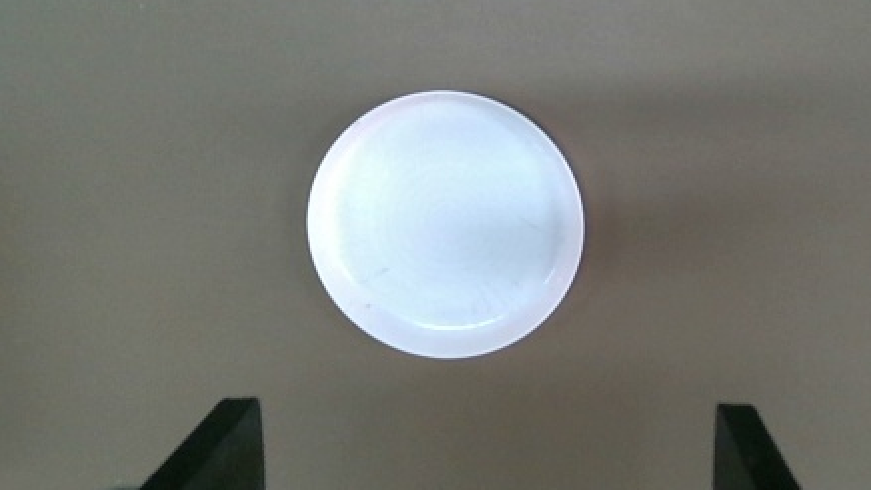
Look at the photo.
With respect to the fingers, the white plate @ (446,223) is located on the left.
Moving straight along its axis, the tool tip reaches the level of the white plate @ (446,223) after 37 cm.
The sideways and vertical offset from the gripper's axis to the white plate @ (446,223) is 5 cm left and 4 cm down.
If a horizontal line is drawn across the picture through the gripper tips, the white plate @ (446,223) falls above it.
